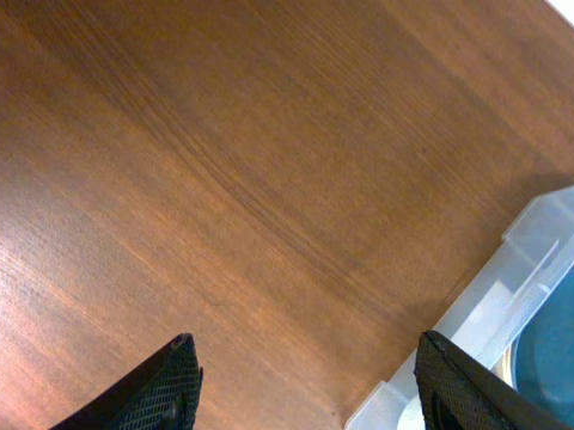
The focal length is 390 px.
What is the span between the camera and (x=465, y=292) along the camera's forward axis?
16.20 inches

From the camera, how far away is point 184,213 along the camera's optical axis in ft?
1.330

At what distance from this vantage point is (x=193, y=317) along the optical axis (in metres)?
0.400

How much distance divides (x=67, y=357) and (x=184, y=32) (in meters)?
0.351

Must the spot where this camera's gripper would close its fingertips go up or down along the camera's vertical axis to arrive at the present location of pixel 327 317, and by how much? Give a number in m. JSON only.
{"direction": "down", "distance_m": 0.073}

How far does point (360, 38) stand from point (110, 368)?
43.3 centimetres

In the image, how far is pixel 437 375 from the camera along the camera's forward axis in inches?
3.18

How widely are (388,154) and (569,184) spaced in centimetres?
21.8

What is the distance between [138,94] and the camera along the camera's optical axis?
1.346ft

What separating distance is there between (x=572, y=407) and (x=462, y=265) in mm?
185

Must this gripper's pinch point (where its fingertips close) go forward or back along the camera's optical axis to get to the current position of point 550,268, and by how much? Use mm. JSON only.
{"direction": "forward", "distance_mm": 197}

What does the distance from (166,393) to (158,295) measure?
344 millimetres

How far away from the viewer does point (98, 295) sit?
0.397m

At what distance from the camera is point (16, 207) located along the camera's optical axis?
0.399 m

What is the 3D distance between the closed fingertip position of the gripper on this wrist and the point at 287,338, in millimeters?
322

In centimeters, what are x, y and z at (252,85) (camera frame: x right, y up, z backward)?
(-3.5, 13.8, -41.6)

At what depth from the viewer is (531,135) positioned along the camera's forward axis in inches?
16.84

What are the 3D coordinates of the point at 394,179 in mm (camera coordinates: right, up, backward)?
(117, 38, -417)

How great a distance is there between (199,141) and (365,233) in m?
0.200

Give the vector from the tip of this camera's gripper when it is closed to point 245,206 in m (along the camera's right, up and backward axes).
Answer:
(-0.047, 0.043, -0.314)

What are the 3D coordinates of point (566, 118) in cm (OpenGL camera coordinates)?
(32.7, 11.3, -43.1)

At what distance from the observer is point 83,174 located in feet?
1.323
